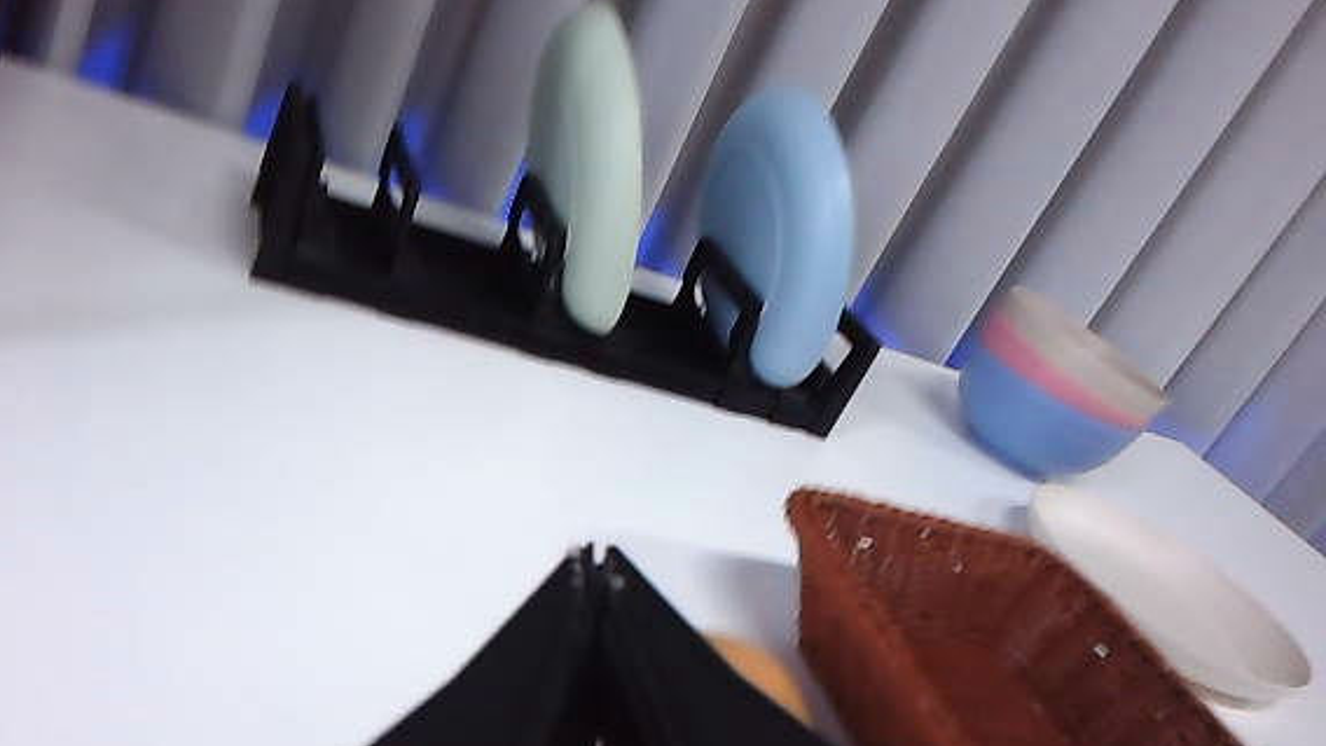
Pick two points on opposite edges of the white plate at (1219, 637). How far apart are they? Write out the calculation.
Real span ≈ 19.7 cm
Opposite edges: (1055, 484), (1280, 695)
Apparent span = sqrt((1280 - 1055)^2 + (695 - 484)^2) = 308 px
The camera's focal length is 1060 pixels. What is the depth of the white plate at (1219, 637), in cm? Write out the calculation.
Distance = focal length * real span / apparent span = 1060 * 19.7 / 308 = 67.8 cm
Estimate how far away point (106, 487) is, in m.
0.39
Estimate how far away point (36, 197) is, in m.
0.55
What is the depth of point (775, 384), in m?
0.71
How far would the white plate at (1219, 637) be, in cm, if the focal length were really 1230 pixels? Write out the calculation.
Distance = focal length * real span / apparent span = 1230 * 19.7 / 308 = 78.7 cm
